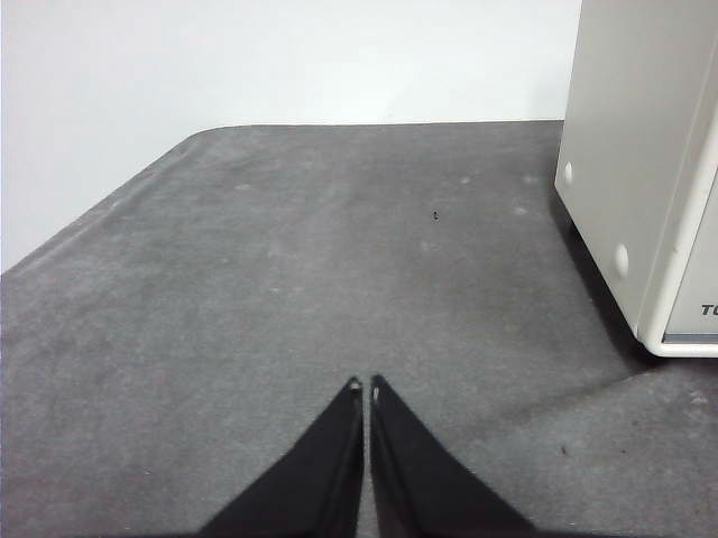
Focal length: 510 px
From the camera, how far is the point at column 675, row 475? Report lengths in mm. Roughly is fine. 232 mm
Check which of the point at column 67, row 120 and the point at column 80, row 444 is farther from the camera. the point at column 67, row 120
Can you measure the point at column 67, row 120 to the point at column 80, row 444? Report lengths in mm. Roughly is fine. 624 mm
